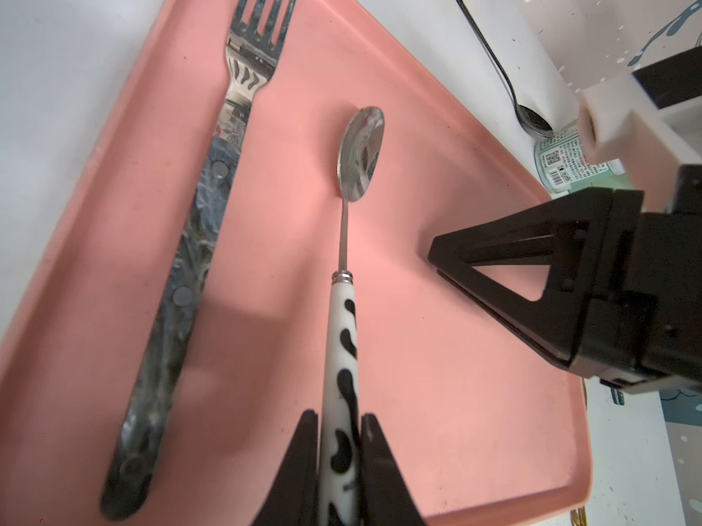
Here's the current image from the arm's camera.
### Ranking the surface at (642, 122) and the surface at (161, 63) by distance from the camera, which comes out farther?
the surface at (642, 122)

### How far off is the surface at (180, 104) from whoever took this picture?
11.4cm

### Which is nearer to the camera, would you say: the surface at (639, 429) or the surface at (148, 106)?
the surface at (148, 106)

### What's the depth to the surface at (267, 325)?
11.9cm

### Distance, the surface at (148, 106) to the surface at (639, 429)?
61.8cm

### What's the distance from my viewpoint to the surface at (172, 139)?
11.0cm

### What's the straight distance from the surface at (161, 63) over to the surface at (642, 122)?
20.9cm

